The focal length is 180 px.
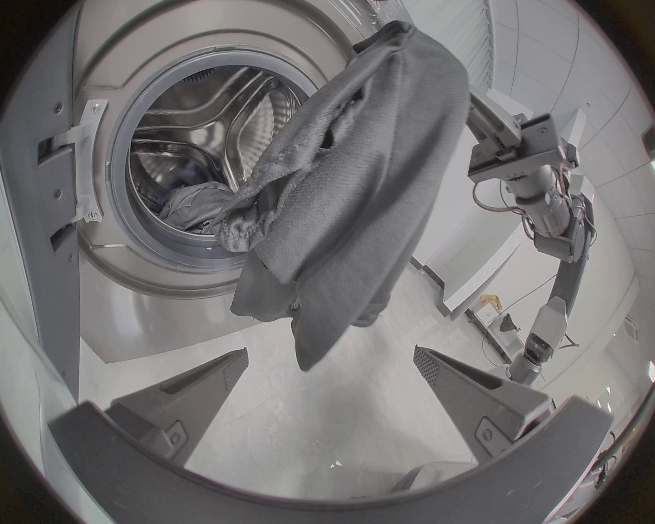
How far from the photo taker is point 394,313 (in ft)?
3.642

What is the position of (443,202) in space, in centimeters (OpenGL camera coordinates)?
(153.9, 76.5, -201.8)

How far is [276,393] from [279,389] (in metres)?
0.016

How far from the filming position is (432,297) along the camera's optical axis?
182.2cm

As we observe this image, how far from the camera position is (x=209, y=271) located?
27.3cm

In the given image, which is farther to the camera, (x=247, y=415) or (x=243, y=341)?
(x=243, y=341)

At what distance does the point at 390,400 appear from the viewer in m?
0.573

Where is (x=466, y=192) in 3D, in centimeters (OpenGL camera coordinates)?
(181.5, 88.8, -184.7)

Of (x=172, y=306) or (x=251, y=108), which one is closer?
(x=172, y=306)

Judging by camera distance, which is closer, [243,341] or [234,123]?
[234,123]

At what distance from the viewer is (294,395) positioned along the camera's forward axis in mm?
441

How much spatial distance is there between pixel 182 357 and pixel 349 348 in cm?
60.0

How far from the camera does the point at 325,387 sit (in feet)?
1.668

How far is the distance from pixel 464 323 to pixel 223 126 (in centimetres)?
271.9

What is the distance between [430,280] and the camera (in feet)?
7.543

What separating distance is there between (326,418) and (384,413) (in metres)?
0.256

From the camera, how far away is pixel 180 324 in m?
0.300
